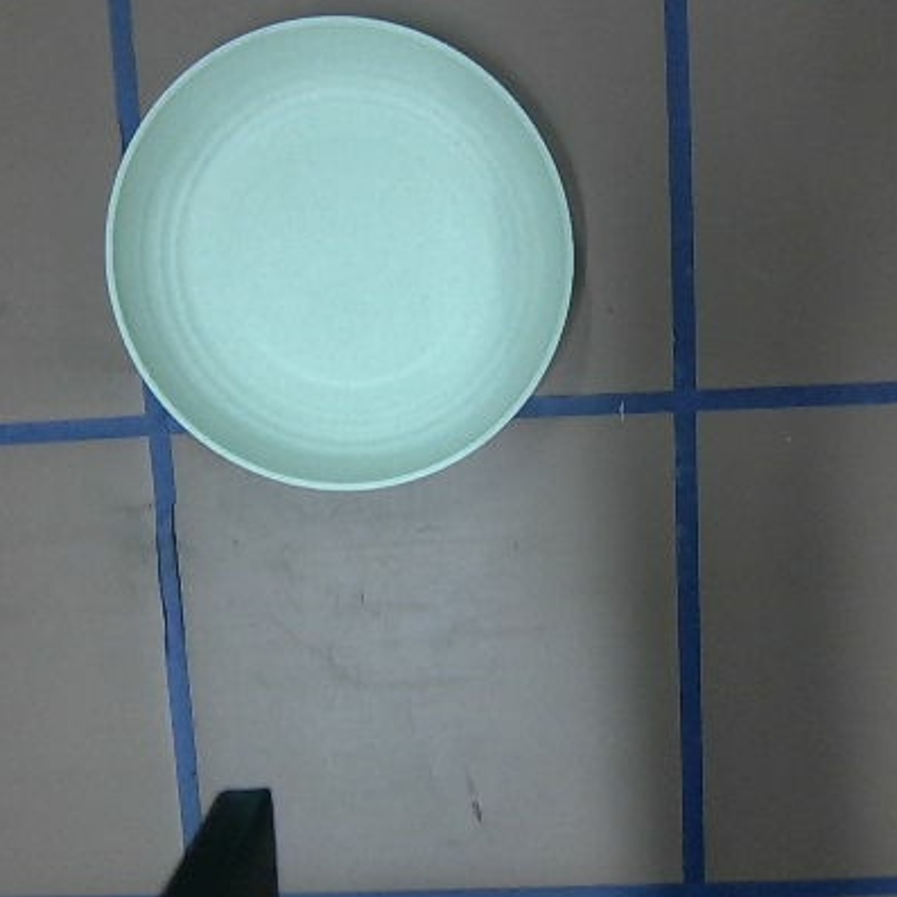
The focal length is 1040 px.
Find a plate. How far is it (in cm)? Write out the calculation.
Pixel: (337, 233)
Edges: (340, 19), (340, 486)
Size in pixels = 486 - 19 = 467 px
Actual size ≈ 19.7 cm
Distance from the camera = focal length × actual size / size in pixels = 1040 × 19.7 / 467 = 43.9 cm
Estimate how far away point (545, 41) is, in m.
0.453
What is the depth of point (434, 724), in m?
0.497
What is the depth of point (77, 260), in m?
0.472
